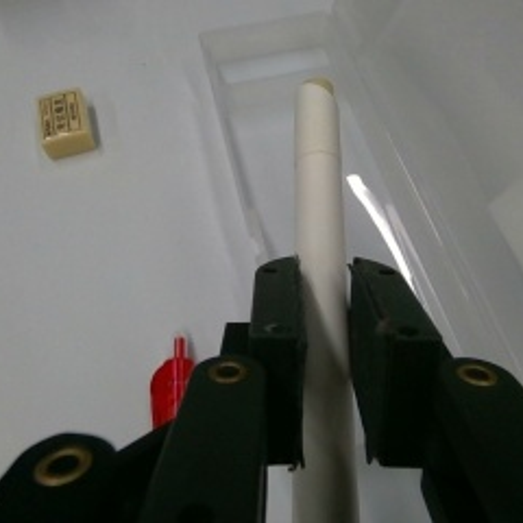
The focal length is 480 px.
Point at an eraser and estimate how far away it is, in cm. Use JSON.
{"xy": [66, 134], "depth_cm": 22.4}
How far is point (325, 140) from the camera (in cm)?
10.6
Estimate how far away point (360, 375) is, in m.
0.08
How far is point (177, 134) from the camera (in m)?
0.24
